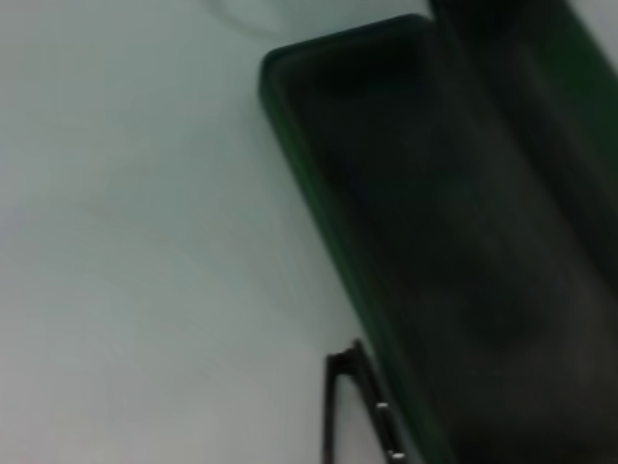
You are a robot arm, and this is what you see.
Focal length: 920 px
The z-distance from the camera to pixel (122, 174) is 0.30m.
The dark lined tray at (468, 303) has a depth from the camera of 0.28m.
Of pixel (600, 382) and pixel (171, 2), the more distant from the viewpoint is pixel (171, 2).
From the dark lined tray at (468, 303) to pixel (600, 382) it is 0.04m.
The camera is separated from pixel (396, 212) by 0.29m.
